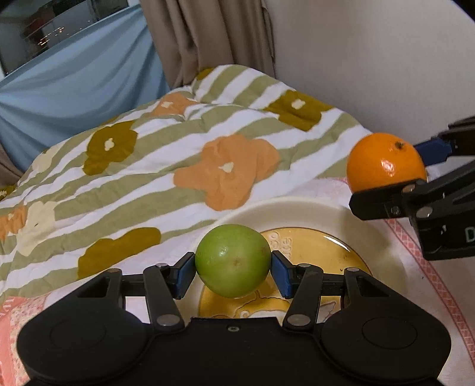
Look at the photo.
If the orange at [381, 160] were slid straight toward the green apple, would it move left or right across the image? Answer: left
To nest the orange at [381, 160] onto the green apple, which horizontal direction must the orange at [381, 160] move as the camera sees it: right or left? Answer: left
